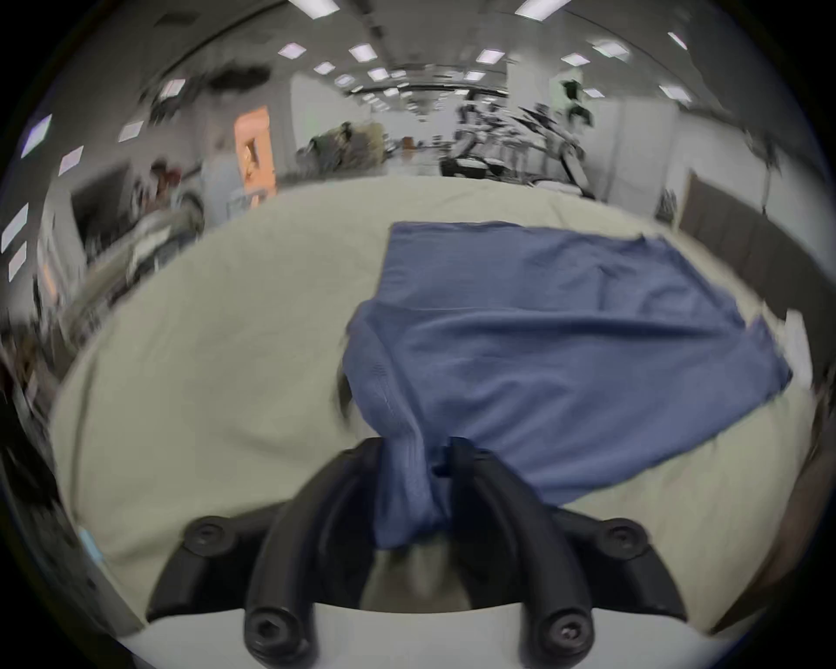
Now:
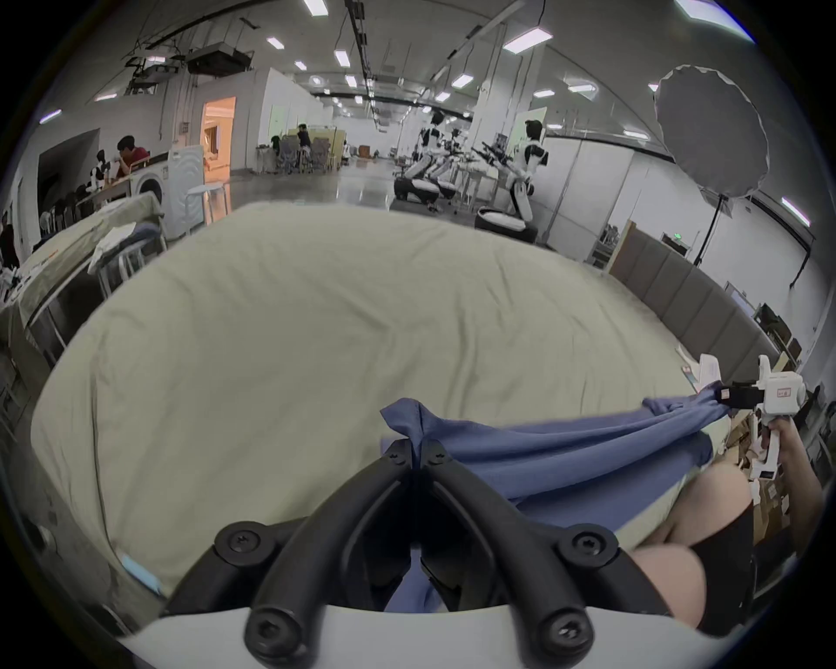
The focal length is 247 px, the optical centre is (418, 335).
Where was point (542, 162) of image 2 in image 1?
[588, 123]
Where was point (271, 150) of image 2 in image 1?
[311, 153]
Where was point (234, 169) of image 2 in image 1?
[279, 175]
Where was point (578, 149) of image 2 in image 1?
[622, 111]
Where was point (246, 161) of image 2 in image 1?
[288, 166]
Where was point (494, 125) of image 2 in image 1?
[531, 95]
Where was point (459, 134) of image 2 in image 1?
[498, 109]
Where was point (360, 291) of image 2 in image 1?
[368, 237]
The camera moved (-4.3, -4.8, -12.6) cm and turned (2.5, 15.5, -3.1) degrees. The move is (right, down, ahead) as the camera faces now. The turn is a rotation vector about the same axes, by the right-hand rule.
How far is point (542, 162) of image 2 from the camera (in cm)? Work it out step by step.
In image 1: (588, 123)
Lens distortion: too large to triangulate
Estimated depth: about 203.0 cm
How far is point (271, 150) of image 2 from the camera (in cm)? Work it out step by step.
In image 1: (311, 153)
Lens distortion: too large to triangulate
Estimated depth: about 442.2 cm
